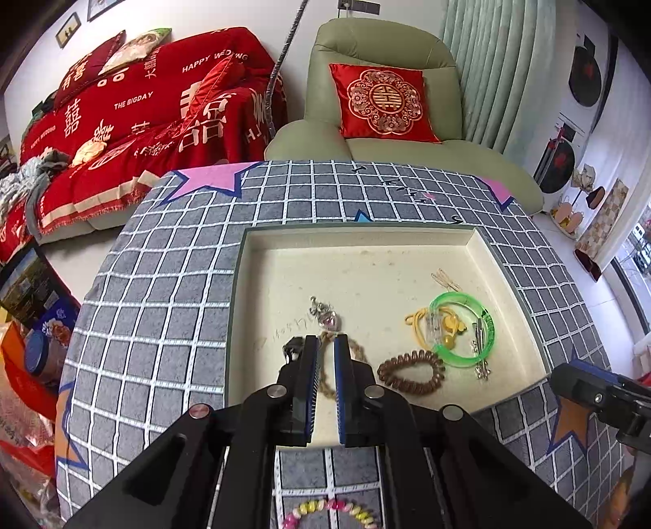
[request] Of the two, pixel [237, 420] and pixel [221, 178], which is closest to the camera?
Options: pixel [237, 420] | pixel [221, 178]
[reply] pixel [237, 420]
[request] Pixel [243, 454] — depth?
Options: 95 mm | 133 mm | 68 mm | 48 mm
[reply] 48 mm
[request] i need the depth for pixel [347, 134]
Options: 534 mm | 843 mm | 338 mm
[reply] 843 mm
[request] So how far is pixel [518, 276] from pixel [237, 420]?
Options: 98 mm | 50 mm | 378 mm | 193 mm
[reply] 378 mm
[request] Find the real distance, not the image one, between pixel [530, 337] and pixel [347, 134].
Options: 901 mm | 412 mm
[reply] 901 mm
